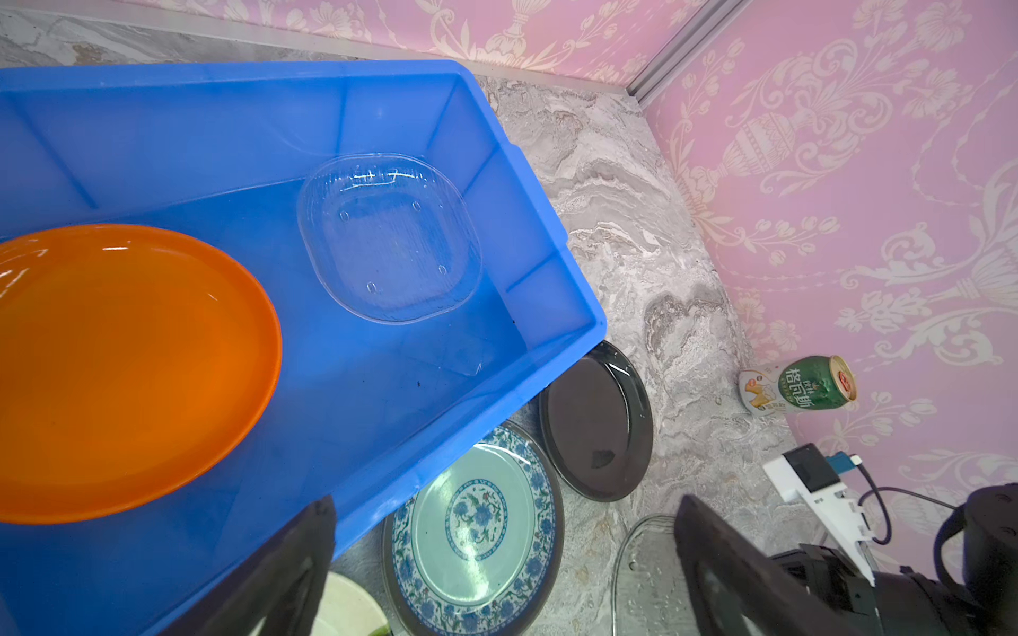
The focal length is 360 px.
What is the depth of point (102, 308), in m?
0.201
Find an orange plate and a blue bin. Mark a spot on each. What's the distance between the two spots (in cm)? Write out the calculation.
Orange plate: pixel (143, 338), depth ≈ 20.6 cm
Blue bin: pixel (189, 149), depth ≈ 21.5 cm
Offset in the image plane ≈ 10.8 cm
Depth offset = 21.5 − 20.6 = 0.9 cm
Total distance = √(offset in the image plane² + depth offset²) = √(10.8² + 0.9²) = 10.8 cm
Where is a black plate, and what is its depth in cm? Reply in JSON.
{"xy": [595, 405], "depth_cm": 37.8}
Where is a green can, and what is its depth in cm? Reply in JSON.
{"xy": [811, 382], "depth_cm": 44.0}
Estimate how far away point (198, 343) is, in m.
0.219
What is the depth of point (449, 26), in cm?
41.8
